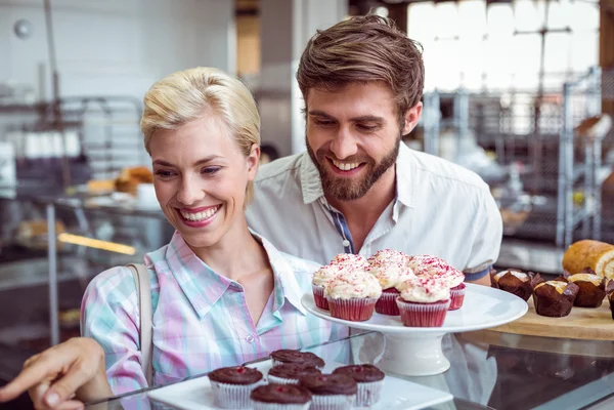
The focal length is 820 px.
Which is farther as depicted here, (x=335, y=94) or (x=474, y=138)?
(x=474, y=138)

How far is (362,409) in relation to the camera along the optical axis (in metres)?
1.21

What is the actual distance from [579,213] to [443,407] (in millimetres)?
4413

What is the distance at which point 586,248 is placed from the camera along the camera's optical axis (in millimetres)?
2188

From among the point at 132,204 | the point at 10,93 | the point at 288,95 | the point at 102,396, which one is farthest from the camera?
the point at 288,95

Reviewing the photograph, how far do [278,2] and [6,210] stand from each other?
9.59ft

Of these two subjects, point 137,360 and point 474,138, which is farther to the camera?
point 474,138

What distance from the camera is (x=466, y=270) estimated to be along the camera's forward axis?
2.41 meters

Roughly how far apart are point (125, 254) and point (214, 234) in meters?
3.66

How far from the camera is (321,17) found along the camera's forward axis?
23.5 ft

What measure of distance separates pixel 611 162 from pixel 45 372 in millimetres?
5460

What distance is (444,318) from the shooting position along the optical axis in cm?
144

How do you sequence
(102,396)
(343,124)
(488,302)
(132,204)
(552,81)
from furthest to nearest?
(552,81), (132,204), (343,124), (488,302), (102,396)

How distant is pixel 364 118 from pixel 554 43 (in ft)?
22.8

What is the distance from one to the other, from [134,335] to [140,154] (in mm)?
4772

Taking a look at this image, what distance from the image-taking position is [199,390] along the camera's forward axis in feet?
4.21

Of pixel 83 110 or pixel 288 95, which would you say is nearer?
pixel 83 110

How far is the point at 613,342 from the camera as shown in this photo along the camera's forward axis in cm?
175

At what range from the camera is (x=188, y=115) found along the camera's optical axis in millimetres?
1571

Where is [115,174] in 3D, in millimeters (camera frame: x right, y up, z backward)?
(-1421, 224, -6094)

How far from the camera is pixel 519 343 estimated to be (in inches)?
68.1

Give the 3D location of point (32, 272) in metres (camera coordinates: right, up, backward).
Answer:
(-1.82, -0.44, -5.44)

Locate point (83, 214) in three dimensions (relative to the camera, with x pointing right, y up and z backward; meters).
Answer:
(-1.47, -0.06, -5.42)
